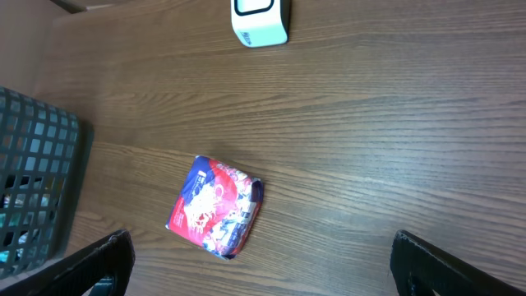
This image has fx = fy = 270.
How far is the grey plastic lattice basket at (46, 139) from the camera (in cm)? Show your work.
Actual span ≈ 32.7 cm
Edges: (46, 104), (46, 259)
Span in the image = 259 - 104 = 155 px
Distance = focal length * actual span / span in the image = 270 * 32.7 / 155 = 57.0 cm
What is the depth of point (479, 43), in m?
0.34
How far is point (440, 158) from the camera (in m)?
0.34
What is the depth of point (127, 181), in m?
0.57
